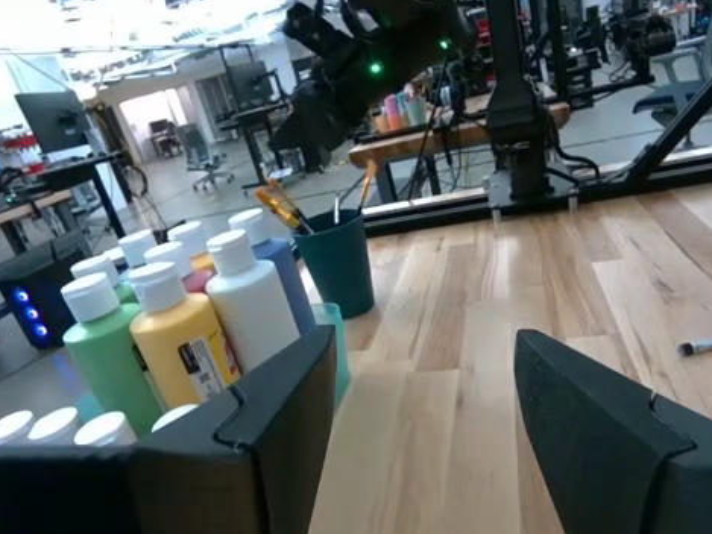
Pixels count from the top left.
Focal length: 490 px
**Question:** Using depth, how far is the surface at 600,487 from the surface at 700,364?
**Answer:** Approx. 29.5 centimetres

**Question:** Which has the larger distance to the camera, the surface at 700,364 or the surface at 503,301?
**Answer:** The surface at 503,301

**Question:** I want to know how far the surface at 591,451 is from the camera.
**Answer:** Approx. 7.2 centimetres

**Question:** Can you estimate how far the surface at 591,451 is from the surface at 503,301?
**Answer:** Approx. 37.4 centimetres

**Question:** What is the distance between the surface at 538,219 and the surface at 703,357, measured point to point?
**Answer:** Approx. 30.1 centimetres

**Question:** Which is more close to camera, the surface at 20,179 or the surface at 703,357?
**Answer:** The surface at 703,357

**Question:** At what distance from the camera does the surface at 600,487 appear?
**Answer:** Approx. 7.0 centimetres

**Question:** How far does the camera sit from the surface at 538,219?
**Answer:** Approx. 58.1 centimetres

